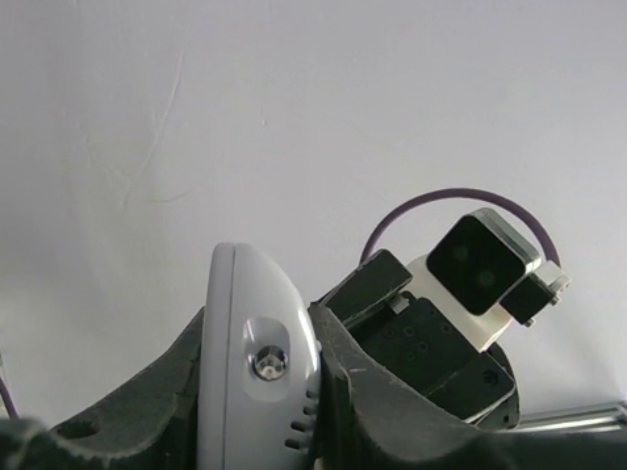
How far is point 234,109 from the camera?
2.232 ft

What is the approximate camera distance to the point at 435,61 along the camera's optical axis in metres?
0.714

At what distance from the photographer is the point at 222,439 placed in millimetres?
87

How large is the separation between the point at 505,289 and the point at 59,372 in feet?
2.107

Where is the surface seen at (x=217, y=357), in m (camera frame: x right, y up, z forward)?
(-0.015, -0.020, 0.089)

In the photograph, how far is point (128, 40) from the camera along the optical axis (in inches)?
24.91

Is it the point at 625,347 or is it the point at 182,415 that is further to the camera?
the point at 625,347

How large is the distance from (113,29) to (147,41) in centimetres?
3.9

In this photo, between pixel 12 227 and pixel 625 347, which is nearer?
pixel 12 227

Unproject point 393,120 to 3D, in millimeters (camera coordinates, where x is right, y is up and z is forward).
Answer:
(99, 144, 725)

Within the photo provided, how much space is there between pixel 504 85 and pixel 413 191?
17.3cm

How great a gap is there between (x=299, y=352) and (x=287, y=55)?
24.69 inches

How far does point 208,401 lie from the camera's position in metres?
0.087

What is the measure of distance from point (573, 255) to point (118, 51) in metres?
0.672

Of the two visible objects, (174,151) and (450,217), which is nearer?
(174,151)

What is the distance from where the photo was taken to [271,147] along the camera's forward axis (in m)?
0.703

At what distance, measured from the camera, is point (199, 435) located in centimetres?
8.8

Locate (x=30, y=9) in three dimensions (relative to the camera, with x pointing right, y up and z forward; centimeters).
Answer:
(-31.0, 24.7, 60.2)

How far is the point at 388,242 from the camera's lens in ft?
2.547

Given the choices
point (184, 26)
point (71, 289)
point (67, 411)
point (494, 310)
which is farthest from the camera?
point (67, 411)

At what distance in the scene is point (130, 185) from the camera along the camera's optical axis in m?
0.680

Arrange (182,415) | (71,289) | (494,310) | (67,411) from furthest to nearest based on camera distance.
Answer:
1. (67,411)
2. (71,289)
3. (494,310)
4. (182,415)

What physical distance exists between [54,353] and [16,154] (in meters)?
0.266
